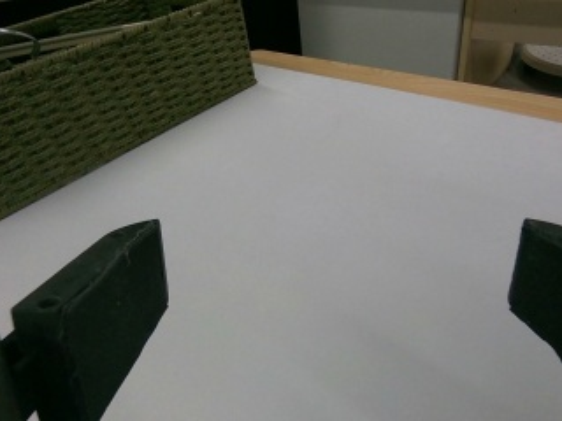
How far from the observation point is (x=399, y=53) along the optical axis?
148.9 cm

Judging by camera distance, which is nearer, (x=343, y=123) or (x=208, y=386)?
(x=208, y=386)

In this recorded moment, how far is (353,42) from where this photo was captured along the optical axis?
1.58m

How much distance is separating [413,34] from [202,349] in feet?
4.92

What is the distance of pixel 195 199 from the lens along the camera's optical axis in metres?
0.36

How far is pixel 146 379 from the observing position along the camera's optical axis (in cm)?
22.7

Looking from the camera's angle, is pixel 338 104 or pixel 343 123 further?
pixel 338 104

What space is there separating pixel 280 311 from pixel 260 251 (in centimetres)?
5.8

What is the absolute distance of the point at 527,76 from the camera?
165.3cm

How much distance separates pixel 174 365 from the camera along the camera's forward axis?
23.1cm

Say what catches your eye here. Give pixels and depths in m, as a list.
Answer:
- basket [90, 106]: 0.407 m

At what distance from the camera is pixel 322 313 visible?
24.0cm

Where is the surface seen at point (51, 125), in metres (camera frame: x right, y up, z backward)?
(-0.227, 0.085, -0.390)

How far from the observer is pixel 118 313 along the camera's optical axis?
0.247 feet

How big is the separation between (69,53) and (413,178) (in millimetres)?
347

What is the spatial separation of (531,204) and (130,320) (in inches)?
11.66

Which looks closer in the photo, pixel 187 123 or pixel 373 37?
pixel 187 123

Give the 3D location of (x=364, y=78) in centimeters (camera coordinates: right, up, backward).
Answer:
(12.2, 19.3, -54.8)
